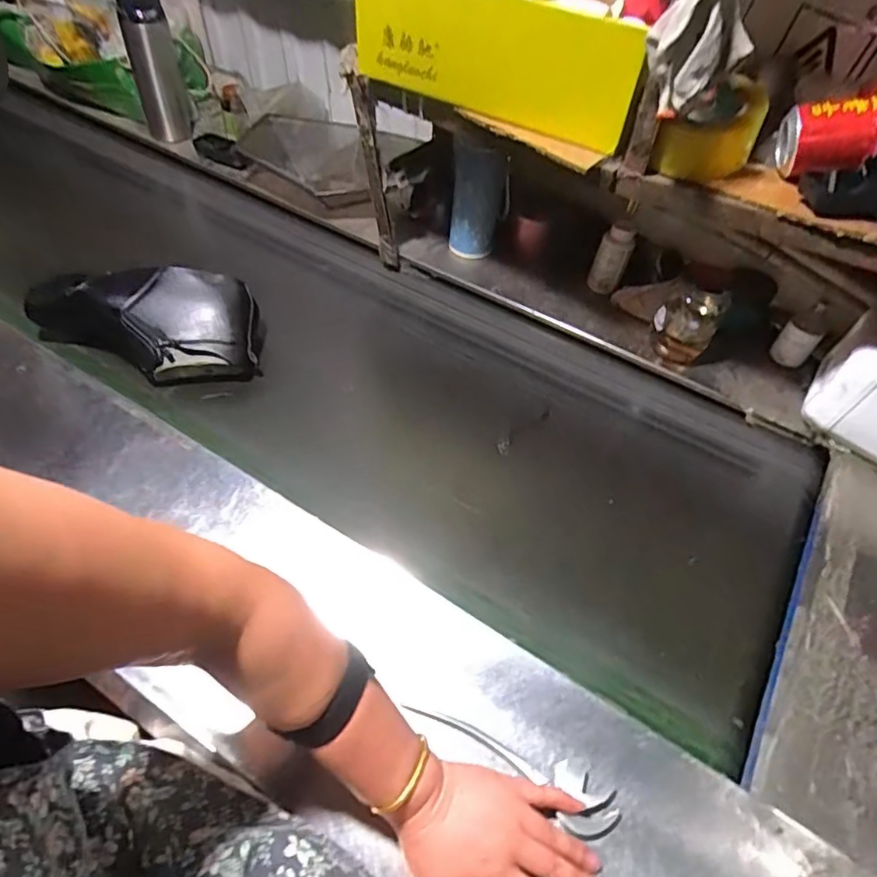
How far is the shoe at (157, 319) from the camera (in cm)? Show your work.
Edges: (39, 334), (260, 319)
Physical size across the view ≈ 28.8 cm
Apparent size = √((260 − 39)² + (334 − 319)²) = 222 px
Focal length ≈ 580 px
Distance from the camera = focal length × physical size ÷ apparent size = 580 × 28.8 ÷ 222 = 75.2 cm
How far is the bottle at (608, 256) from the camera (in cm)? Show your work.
Edges: (624, 227), (597, 294)
Physical size across the view ≈ 11.1 cm
Apparent size = √((624 − 597)² + (294 − 227)²) = 72 px
Distance from the camera = focal length × physical size ÷ apparent size = 580 × 11.1 ÷ 72 = 89.4 cm
